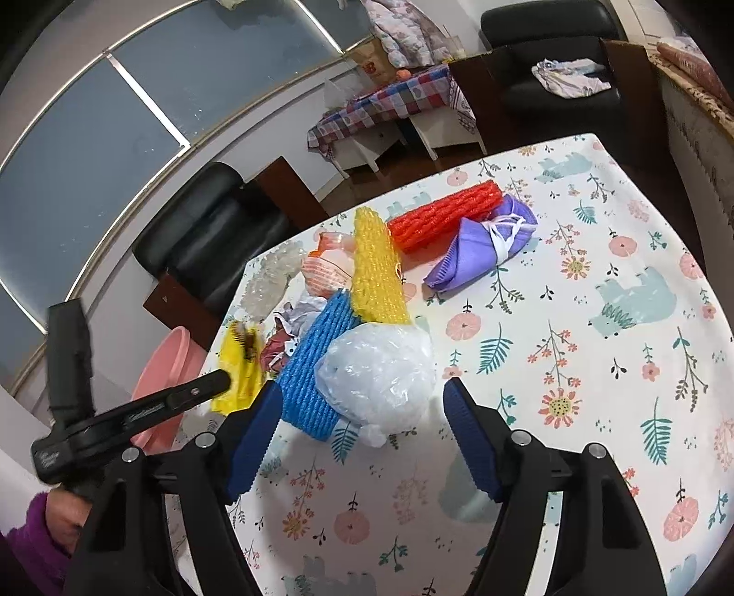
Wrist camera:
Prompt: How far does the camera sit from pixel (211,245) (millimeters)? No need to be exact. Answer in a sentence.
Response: Its depth is about 1375mm.

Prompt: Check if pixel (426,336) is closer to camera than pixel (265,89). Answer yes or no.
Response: yes

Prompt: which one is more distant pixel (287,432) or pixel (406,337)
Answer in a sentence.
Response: My answer is pixel (287,432).

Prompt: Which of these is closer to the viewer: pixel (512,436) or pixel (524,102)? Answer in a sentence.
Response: It looks like pixel (512,436) is nearer.

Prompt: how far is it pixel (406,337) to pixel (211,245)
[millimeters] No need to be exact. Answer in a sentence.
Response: The distance is about 1560mm.

